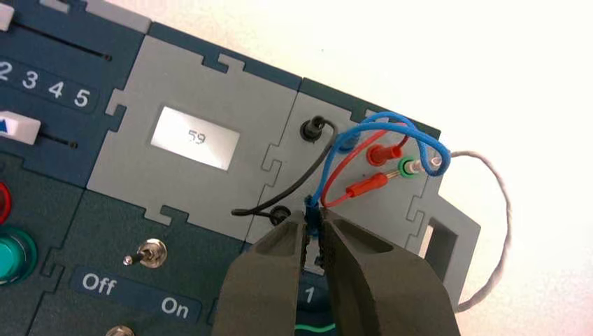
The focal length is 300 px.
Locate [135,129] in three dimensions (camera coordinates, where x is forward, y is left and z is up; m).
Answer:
(0.181, 0.097, 0.023)

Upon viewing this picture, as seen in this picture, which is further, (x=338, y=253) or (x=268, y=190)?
(x=268, y=190)

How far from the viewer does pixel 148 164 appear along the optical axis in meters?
0.181

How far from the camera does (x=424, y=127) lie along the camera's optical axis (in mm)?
201

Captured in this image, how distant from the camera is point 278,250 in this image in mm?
92

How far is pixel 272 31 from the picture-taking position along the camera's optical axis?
28.0 centimetres

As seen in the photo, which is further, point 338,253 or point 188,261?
point 188,261

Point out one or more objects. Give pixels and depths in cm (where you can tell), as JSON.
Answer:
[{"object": "toggle switch", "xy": [150, 254], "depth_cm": 17.3}, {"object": "small display", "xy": [196, 137], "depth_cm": 18.5}, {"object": "grey wire panel", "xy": [391, 211]}, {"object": "blue wire", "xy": [324, 177]}]

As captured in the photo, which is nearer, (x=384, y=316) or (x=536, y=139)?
(x=384, y=316)

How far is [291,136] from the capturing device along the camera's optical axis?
19.0 centimetres

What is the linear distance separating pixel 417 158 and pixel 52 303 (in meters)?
0.240

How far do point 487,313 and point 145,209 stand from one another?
311 mm

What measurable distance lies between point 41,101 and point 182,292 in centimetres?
14.2

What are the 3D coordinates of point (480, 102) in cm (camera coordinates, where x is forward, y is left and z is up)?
(29.4, -18.4, 6.3)

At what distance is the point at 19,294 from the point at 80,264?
0.035m

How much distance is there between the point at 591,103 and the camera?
0.305 m

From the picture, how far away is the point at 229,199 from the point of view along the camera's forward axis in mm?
185

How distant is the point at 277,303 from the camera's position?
0.069m
